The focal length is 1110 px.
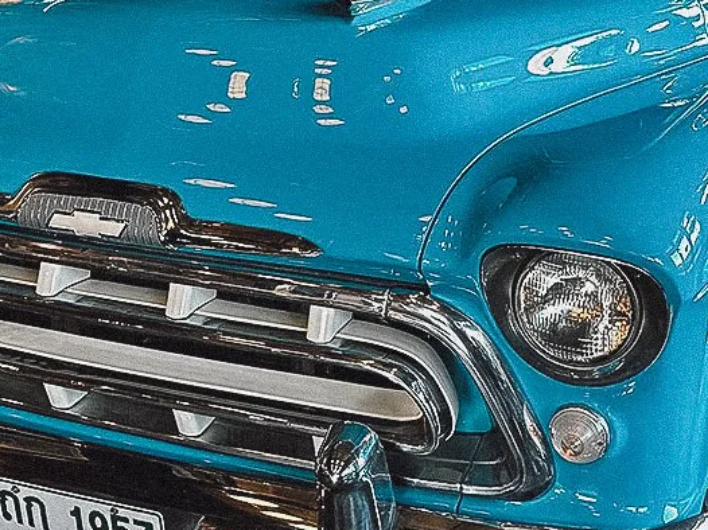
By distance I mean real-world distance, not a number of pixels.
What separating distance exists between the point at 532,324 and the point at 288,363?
40cm

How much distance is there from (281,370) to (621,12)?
1074 millimetres

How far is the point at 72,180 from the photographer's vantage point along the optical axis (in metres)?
1.81

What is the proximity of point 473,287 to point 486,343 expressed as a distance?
0.08 metres

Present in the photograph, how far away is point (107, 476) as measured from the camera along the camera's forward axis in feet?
5.89

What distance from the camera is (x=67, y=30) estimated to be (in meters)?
1.93

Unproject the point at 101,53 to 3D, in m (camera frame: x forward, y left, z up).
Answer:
(1.87, 0.42, 0.36)

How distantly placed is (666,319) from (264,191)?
62 centimetres

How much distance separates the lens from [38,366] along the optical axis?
187 cm

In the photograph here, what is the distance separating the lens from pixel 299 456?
178cm

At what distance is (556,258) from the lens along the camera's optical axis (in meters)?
1.54

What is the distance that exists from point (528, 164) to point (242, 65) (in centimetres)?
49

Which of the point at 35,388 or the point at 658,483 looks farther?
the point at 35,388

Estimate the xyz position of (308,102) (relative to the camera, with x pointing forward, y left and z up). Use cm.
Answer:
(173, 7, 25)

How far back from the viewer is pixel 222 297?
5.94ft

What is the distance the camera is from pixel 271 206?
5.55ft

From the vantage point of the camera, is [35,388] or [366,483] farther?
[35,388]

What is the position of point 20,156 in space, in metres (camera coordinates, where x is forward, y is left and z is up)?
(1.85, 0.55, 0.18)

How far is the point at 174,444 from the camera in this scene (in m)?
1.84

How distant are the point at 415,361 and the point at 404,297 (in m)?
0.09

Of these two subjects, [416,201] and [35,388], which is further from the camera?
[35,388]
